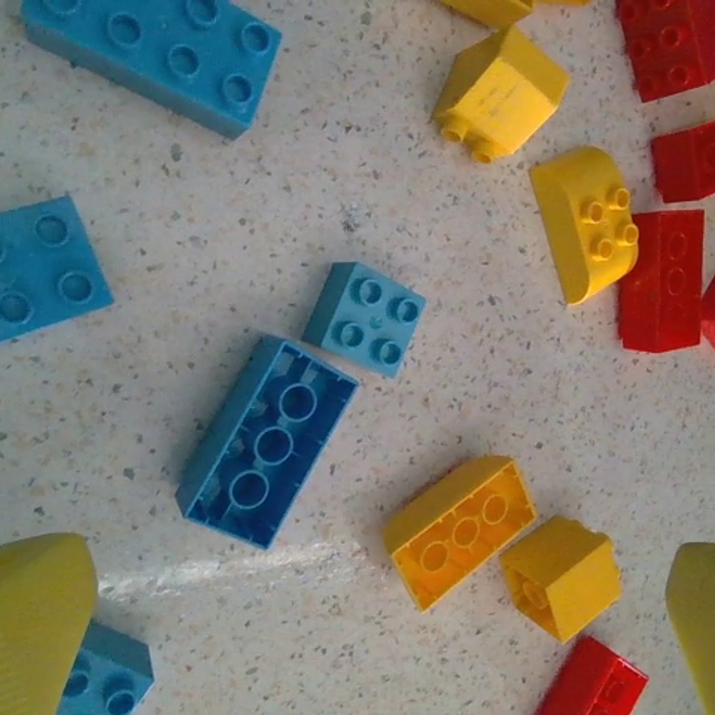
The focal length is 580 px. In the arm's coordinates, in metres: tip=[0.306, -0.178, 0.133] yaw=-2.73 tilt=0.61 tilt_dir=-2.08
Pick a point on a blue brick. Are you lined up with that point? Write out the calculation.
Blue brick: pixel (115, 678)
Where the gripper would land if it went straight down: (222, 429)
Offset right in the image ≈ -0.035 m
Offset up in the image ≈ -0.075 m
Image right, in the arm's axes = (cos(yaw), sin(yaw)) = (cos(-2.73), sin(-2.73)) = (-0.916, -0.400)
Image up, in the arm's axes = (-sin(yaw), cos(yaw)) = (0.400, -0.916)
Move = offset right × image right + offset up × image up = -0.035 × (-0.916, -0.400) + (-0.075) × (0.400, -0.916) = (0.002, 0.083) m
Goal = tip + move = (0.306, -0.178) + (0.002, 0.083) = (0.308, -0.095) m
Distance to move = √(0.002² + 0.083²) = 0.083 m
Lined up (within 0.02 m)? 0.083 ≥ 0.02, so no
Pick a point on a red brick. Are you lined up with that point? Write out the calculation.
Red brick: pixel (592, 685)
Where the gripper would land if it went straight down: (222, 429)
Offset right in the image ≈ 0.174 m
Offset up in the image ≈ -0.147 m
Image right, in the arm's axes = (cos(yaw), sin(yaw)) = (cos(-2.73), sin(-2.73)) = (-0.916, -0.400)
Image up, in the arm's axes = (-sin(yaw), cos(yaw)) = (0.400, -0.916)
Move = offset right × image right + offset up × image up = 0.174 × (-0.916, -0.400) + (-0.147) × (0.400, -0.916) = (-0.218, 0.065) m
Goal = tip + move = (0.306, -0.178) + (-0.218, 0.065) = (0.088, -0.113) m
Distance to move = √((-0.218)² + 0.065²) = 0.227 m
Lined up (within 0.02 m)? 0.227 ≥ 0.02, so no
